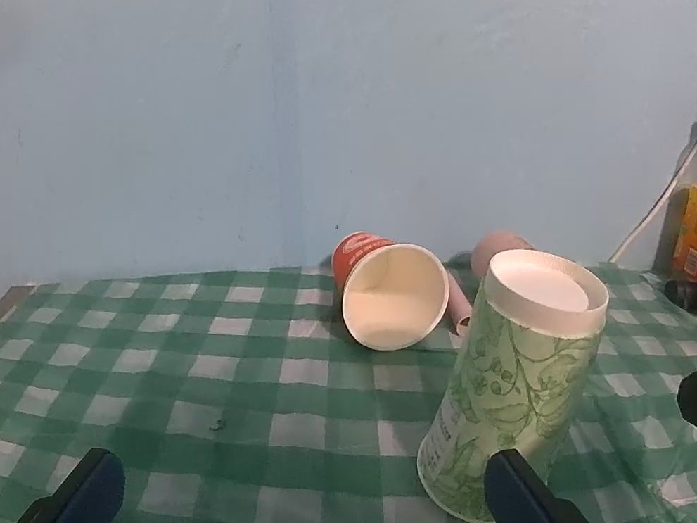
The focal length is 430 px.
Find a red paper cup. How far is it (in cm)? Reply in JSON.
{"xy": [389, 293], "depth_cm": 37.7}
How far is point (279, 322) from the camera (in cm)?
38.1
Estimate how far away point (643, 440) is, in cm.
23.8
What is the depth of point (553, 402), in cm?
16.3
